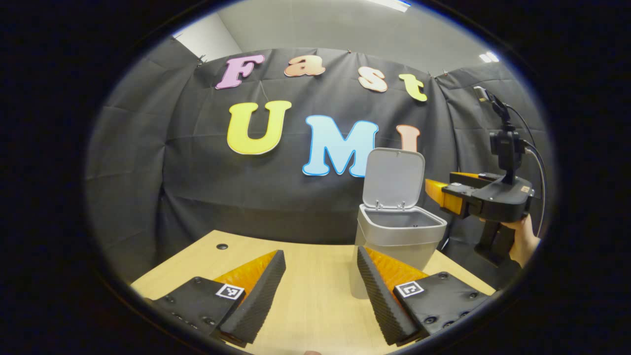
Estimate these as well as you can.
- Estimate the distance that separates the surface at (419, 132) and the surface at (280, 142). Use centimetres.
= 76.4
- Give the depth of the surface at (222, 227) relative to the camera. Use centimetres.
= 73.1
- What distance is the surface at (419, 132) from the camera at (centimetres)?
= 71.6
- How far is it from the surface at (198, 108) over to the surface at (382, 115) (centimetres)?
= 110.8
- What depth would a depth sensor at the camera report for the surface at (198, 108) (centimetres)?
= 68.4
